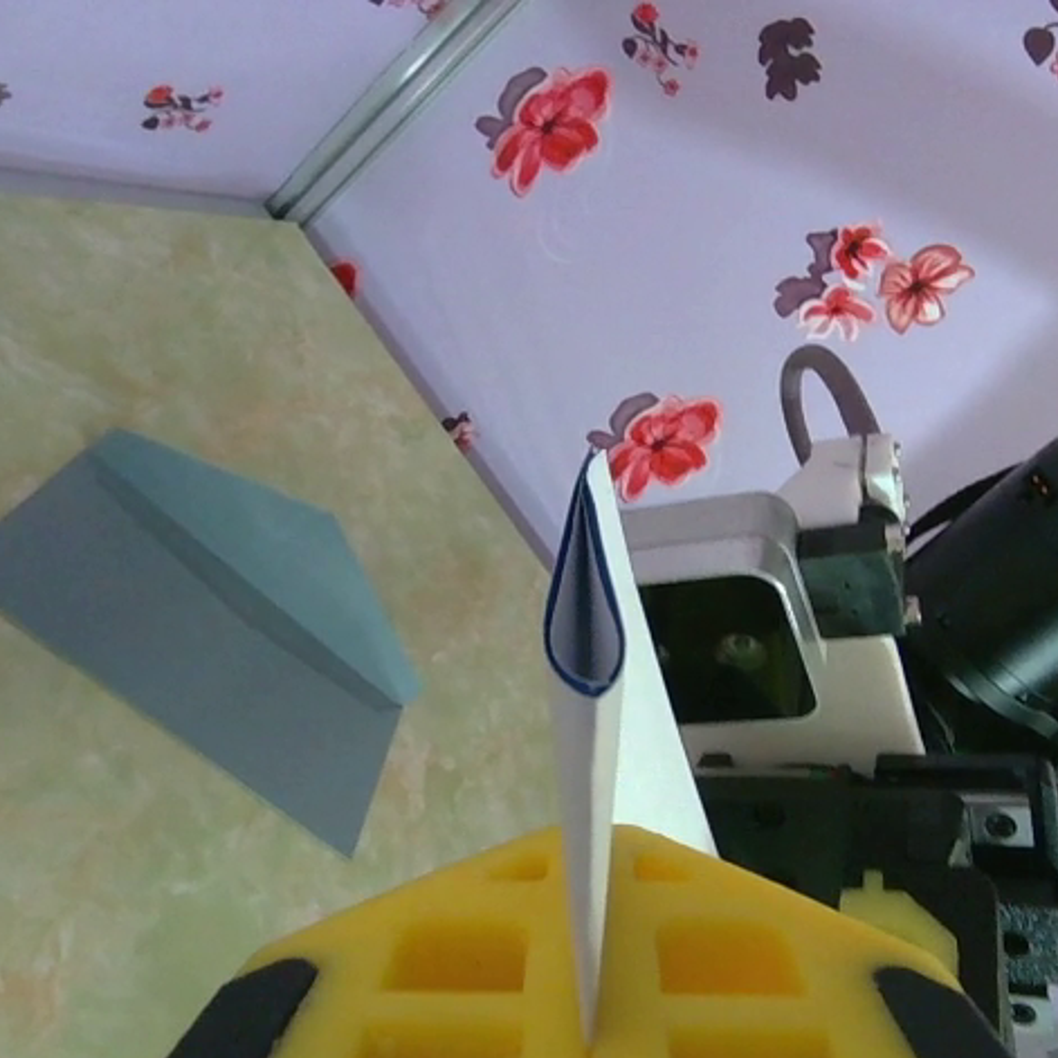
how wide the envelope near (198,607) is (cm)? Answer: Around 13.2 cm, I'd say.
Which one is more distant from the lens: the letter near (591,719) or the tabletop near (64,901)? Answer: I'd go with the tabletop.
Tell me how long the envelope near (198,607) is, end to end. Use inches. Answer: Roughly 8.6 in at its longest.
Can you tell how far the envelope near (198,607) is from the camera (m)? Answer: Roughly 0.446 m.
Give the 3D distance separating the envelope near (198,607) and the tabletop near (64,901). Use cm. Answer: Looks like 15.9 cm.
